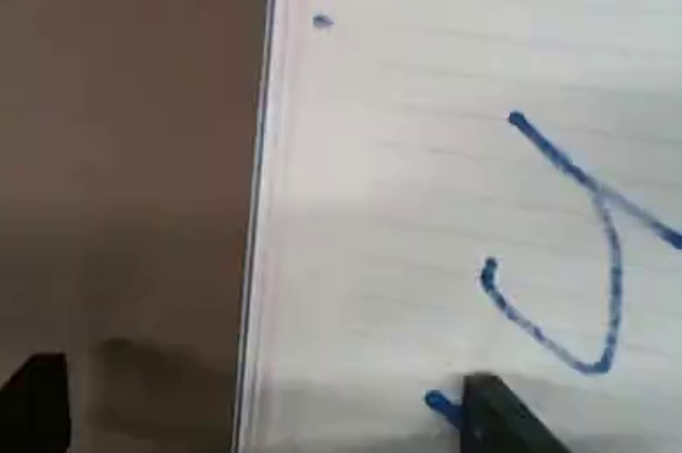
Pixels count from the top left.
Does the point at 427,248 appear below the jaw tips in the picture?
No.
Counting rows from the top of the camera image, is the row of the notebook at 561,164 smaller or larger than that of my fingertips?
The row number is smaller for the notebook at 561,164.
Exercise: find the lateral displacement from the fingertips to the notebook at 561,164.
It comes to 5.9cm right.
